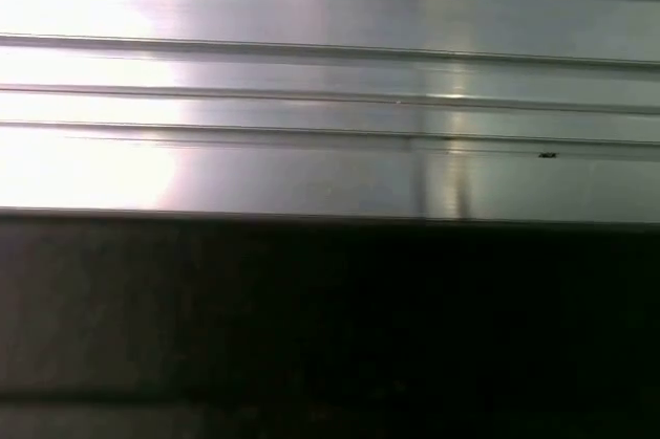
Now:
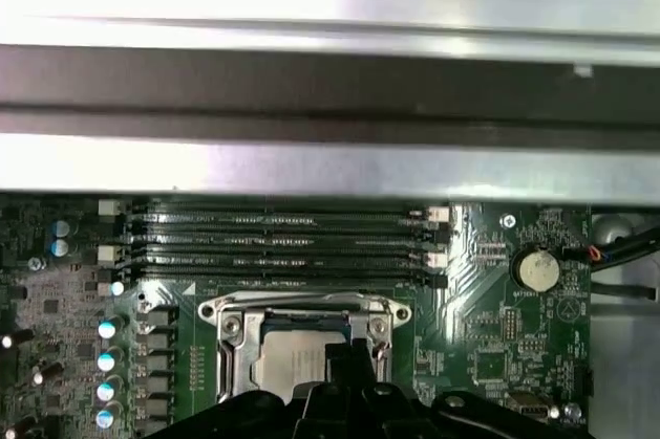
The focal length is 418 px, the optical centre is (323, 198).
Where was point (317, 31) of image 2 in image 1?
[322, 58]
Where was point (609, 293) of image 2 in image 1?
out of view
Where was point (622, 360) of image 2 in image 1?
out of view
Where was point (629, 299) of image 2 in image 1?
out of view
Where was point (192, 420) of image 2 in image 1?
on the gripper
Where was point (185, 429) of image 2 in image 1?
on the gripper
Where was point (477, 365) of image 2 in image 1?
out of view
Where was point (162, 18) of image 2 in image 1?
[141, 41]
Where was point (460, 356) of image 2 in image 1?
out of view
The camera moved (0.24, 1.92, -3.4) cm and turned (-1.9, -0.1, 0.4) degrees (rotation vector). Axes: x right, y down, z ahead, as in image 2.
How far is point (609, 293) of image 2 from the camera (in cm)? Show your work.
Match in image 1: out of view, so can't triangulate
Depth by eye ≈ 22.4 cm
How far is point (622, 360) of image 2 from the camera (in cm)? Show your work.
Match in image 1: out of view, so can't triangulate
Depth by eye ≈ 22.2 cm
